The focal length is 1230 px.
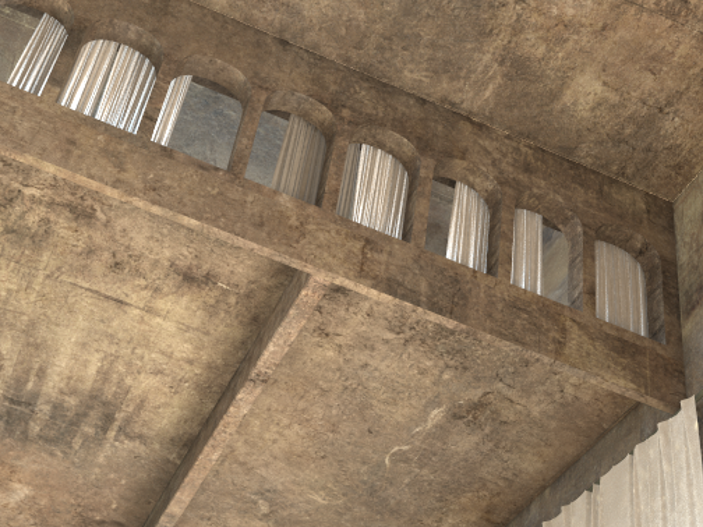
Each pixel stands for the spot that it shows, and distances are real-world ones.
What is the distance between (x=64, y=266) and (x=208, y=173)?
2019 mm

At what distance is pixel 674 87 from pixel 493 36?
5.93ft

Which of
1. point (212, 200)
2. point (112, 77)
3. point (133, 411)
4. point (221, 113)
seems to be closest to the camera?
point (212, 200)

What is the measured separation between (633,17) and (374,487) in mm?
5662

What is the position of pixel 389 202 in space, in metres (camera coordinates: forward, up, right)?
(11.86, 0.57, 0.36)

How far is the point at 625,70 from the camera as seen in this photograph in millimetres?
12044

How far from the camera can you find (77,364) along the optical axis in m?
12.7

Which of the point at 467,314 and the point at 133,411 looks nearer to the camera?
the point at 467,314

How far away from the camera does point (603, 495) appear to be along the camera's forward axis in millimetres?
11687

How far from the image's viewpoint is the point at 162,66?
36.9 ft

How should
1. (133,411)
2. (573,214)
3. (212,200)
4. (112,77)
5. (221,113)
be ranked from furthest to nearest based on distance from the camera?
(221,113)
(133,411)
(573,214)
(112,77)
(212,200)

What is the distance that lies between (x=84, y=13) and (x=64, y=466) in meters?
5.60

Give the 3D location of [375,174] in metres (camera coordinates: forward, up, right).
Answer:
(12.01, 0.85, 0.23)

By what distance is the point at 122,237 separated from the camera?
444 inches

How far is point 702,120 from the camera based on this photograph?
12.4m

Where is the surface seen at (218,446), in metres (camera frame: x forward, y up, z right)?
(12.55, -1.90, -1.38)

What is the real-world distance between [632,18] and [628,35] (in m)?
0.18

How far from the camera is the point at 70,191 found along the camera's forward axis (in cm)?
1094

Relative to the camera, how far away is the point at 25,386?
1314 cm

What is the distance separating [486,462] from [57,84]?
5.96 metres

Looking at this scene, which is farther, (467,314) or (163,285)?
(163,285)

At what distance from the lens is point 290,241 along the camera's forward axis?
10.5 m
